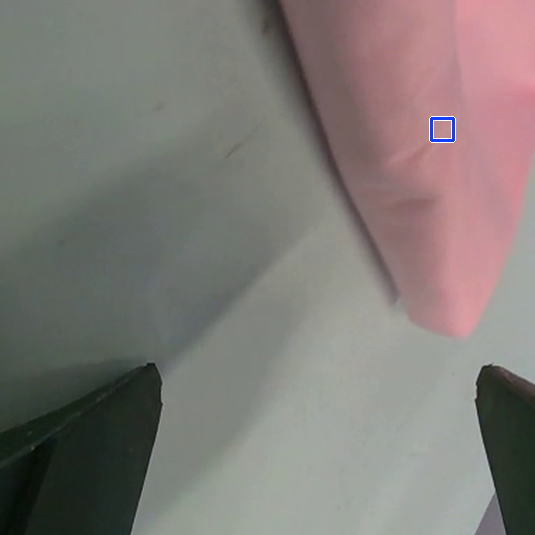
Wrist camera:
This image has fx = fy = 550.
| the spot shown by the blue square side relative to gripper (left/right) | right |
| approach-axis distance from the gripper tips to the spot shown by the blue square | 0.07 m |
